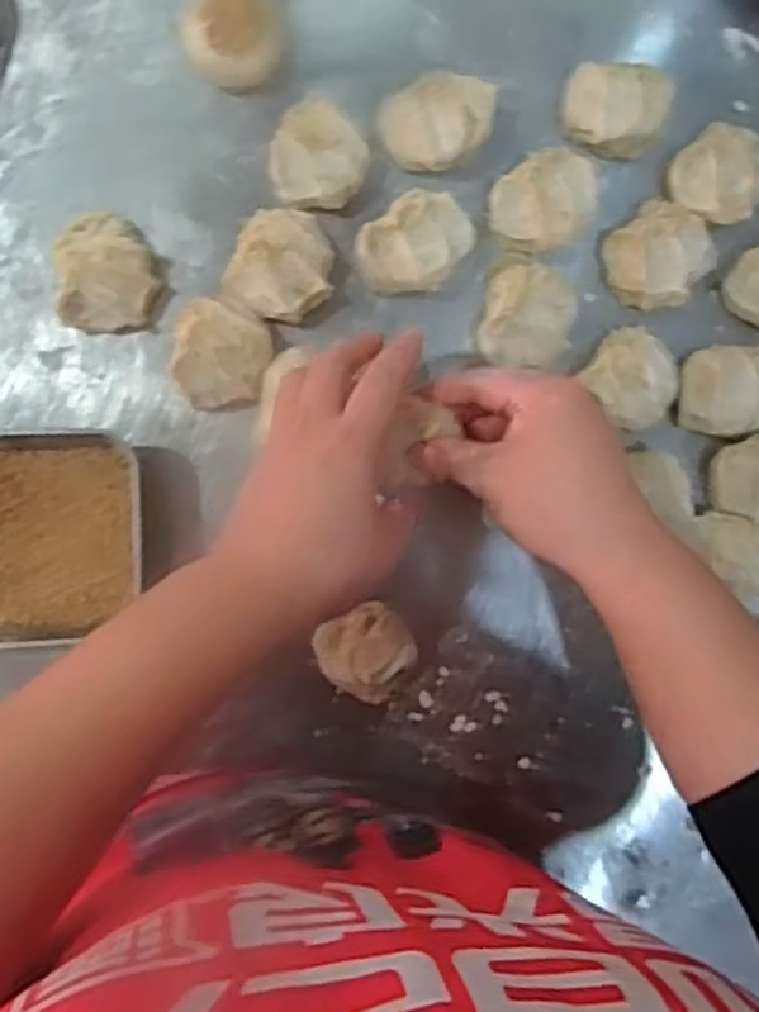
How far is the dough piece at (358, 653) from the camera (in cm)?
48.7
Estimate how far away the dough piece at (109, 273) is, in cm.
48.1
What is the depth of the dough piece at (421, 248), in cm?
49.4
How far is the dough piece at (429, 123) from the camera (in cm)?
49.2
